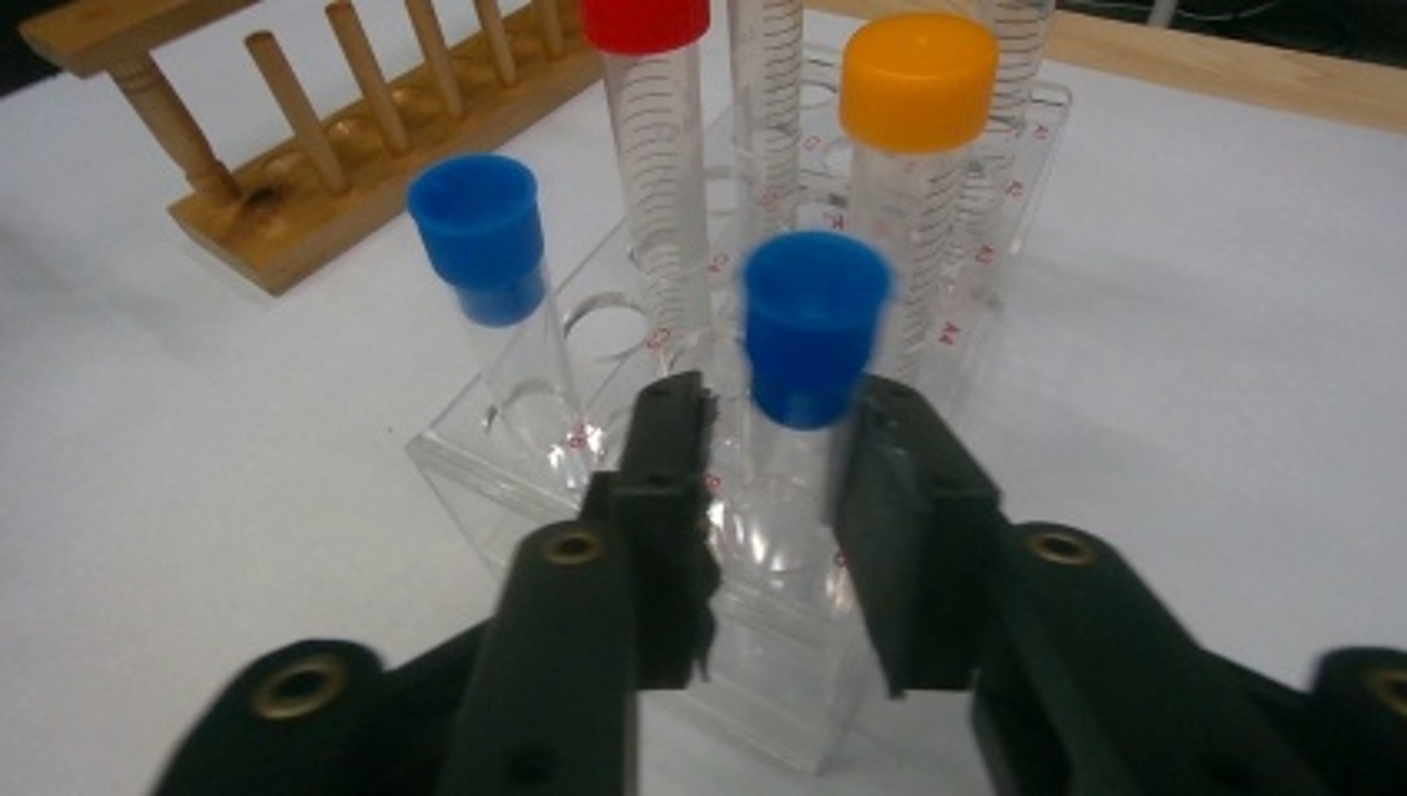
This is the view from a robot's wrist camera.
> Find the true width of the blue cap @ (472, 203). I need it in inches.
0.6 inches
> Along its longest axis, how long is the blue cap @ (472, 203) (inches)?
0.9 inches
